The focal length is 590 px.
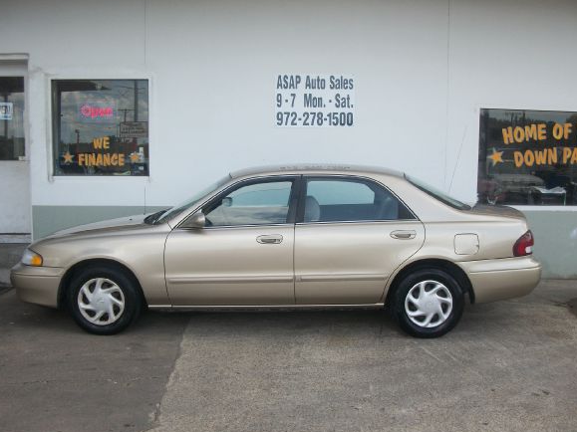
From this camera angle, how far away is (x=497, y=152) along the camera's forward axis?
8.18 meters

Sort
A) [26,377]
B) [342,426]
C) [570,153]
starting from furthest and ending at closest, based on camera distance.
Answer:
[570,153] > [26,377] > [342,426]

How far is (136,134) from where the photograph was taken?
8.03 m

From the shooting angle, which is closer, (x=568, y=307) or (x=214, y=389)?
(x=214, y=389)

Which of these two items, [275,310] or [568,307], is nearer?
[275,310]

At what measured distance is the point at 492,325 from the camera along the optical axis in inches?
233

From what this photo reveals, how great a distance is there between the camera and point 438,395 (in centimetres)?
426

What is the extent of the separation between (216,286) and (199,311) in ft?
1.17

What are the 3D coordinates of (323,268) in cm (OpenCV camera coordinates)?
(31, 47, 530)

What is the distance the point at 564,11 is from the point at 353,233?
508 centimetres

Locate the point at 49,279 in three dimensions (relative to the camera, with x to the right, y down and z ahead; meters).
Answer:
(-2.19, 0.58, 5.37)

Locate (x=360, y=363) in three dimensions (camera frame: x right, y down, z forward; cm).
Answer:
(59, 122, 486)

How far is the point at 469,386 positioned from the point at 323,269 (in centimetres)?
158

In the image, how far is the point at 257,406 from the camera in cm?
407

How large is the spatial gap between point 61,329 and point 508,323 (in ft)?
14.6

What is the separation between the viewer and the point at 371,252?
5.30 meters

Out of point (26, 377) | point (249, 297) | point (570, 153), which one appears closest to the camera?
point (26, 377)

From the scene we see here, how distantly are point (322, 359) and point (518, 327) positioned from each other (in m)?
2.20

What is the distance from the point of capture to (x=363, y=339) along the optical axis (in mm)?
5436

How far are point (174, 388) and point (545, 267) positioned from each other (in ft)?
19.1

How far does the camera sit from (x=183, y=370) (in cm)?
468

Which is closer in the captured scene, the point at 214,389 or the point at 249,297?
the point at 214,389

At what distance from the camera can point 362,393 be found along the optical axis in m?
4.29
